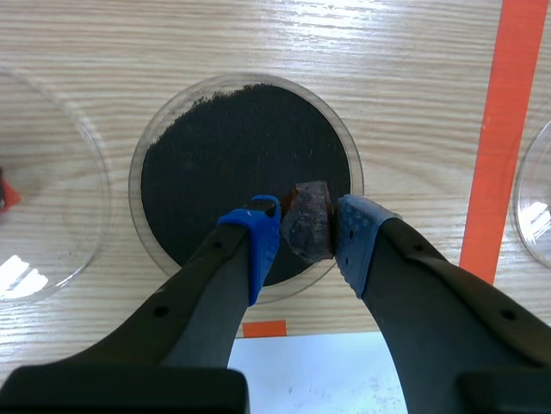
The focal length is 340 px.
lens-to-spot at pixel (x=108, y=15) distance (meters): 0.123
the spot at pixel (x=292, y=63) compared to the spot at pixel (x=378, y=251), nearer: spot at pixel (x=378, y=251)
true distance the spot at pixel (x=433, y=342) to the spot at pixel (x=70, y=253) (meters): 0.139
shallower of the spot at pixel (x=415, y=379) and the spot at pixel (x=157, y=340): spot at pixel (x=157, y=340)
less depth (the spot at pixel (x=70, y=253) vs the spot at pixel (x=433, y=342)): spot at pixel (x=433, y=342)
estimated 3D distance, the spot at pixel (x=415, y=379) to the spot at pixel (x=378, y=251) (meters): 0.039
